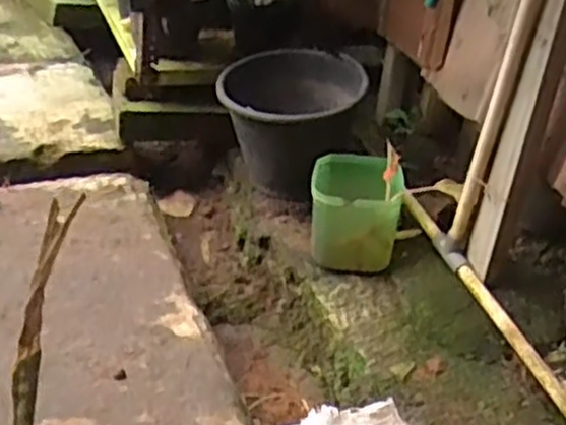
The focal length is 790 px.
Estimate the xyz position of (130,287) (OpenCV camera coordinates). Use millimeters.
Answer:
(-252, 123, 1296)

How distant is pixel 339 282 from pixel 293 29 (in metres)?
0.70

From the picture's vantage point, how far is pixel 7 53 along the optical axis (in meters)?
2.04

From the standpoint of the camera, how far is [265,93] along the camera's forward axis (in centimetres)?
158.2

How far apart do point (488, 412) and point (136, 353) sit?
52.2 centimetres

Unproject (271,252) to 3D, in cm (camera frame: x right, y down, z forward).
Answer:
(-2.2, 7.7, 151.1)

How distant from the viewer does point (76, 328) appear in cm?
121.5

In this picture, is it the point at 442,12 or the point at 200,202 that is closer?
the point at 442,12

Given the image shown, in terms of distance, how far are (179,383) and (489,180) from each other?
564 millimetres

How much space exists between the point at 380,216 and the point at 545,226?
307 millimetres

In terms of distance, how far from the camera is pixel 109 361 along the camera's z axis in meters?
1.15

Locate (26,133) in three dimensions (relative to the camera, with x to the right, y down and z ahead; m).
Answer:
(-0.552, -0.170, 1.690)

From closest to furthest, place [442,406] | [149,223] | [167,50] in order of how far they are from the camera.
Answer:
[442,406] → [149,223] → [167,50]

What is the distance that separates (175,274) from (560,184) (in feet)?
2.07

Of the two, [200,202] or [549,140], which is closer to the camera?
[549,140]

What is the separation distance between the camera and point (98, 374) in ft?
3.67

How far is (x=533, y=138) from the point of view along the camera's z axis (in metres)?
1.14

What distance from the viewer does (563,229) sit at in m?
1.38

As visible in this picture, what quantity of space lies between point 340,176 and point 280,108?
0.849 feet

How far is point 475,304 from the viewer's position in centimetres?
125.8

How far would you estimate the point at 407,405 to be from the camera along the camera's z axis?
1138 millimetres

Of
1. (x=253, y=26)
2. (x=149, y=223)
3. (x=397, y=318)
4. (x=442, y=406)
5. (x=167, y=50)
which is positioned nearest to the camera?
(x=442, y=406)
